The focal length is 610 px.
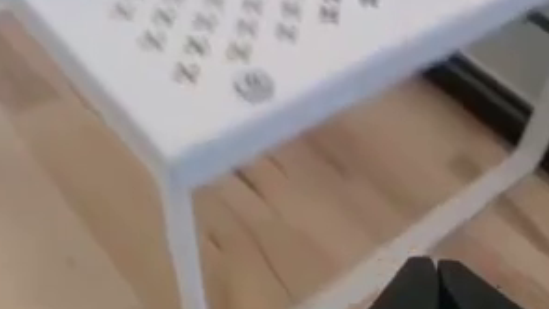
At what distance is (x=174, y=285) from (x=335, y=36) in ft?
0.537

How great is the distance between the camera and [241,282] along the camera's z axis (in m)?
0.292

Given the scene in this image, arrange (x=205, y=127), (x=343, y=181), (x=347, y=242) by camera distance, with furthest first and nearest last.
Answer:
(x=343, y=181)
(x=347, y=242)
(x=205, y=127)

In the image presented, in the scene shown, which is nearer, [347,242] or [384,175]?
[347,242]

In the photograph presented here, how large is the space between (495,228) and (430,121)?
0.278 feet

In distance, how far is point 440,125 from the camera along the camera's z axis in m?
0.367

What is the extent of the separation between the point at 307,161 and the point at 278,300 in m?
0.090

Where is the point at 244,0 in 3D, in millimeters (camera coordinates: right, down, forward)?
(-8, -45, 185)

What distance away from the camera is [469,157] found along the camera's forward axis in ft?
1.145

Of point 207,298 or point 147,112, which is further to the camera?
point 207,298

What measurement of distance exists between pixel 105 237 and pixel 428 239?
162 mm

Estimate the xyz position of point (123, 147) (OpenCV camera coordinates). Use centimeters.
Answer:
(-8.0, -0.3, 35.1)

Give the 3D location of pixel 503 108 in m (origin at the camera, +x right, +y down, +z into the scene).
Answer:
(0.140, -0.028, 0.356)

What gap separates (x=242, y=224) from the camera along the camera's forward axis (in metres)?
0.316

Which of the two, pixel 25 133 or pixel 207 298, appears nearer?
pixel 207 298

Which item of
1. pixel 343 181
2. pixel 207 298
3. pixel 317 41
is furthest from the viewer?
pixel 343 181

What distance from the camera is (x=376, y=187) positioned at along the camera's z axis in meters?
0.332

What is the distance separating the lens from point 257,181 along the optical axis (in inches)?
13.19

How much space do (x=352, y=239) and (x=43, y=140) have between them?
0.580 ft

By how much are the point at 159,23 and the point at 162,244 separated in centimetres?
15.6

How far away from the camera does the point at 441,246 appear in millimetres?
305

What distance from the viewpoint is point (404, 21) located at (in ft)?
0.592

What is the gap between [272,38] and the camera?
0.173 metres
